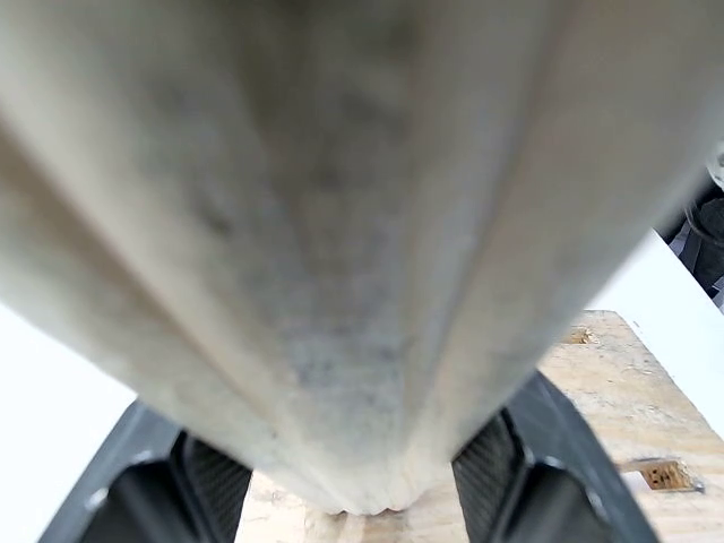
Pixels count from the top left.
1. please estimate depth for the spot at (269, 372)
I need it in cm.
approximately 5.2 centimetres
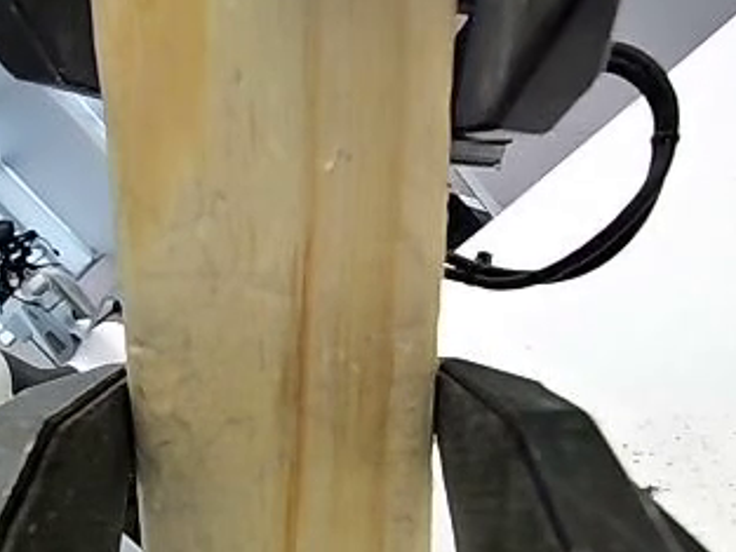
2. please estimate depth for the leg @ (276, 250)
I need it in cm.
approximately 8.7 centimetres
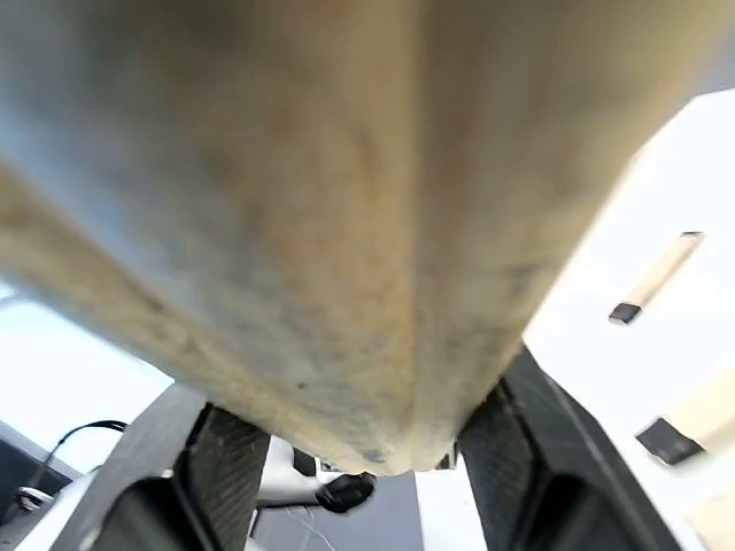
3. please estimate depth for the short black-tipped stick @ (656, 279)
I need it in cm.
approximately 39.4 centimetres
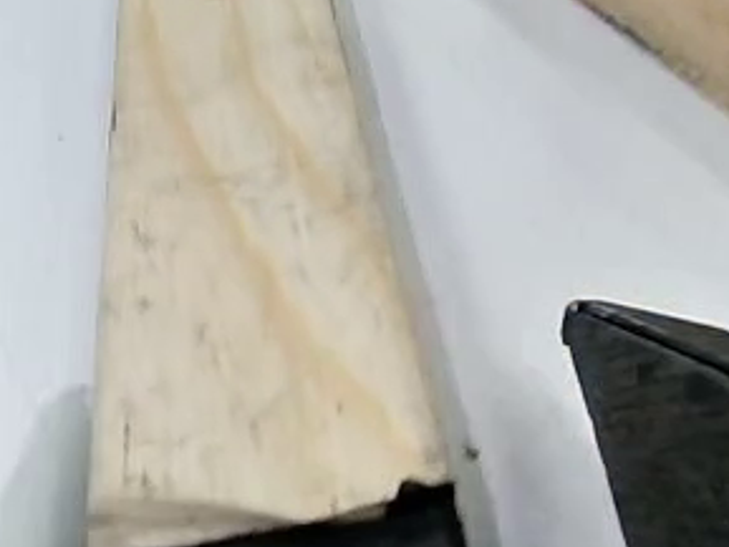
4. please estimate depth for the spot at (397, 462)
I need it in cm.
approximately 7.9 centimetres
